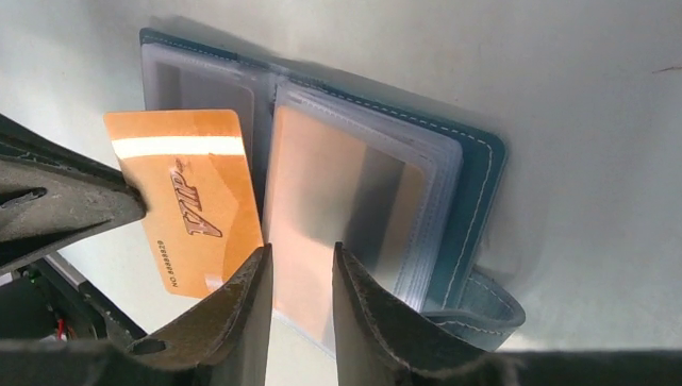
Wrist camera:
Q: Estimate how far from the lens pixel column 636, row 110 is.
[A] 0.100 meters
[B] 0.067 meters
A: [A] 0.100 meters
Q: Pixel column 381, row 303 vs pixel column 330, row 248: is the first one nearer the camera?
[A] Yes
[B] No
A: [A] Yes
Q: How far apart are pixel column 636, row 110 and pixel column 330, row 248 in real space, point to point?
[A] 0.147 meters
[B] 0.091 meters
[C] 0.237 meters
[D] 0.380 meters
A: [B] 0.091 meters
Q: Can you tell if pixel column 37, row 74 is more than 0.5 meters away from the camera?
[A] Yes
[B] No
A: [B] No
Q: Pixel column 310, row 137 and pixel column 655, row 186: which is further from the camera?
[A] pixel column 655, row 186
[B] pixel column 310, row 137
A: [B] pixel column 310, row 137
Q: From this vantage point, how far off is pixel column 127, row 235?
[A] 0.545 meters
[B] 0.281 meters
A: [B] 0.281 meters
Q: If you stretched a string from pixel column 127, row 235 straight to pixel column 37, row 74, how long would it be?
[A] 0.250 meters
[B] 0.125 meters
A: [B] 0.125 meters
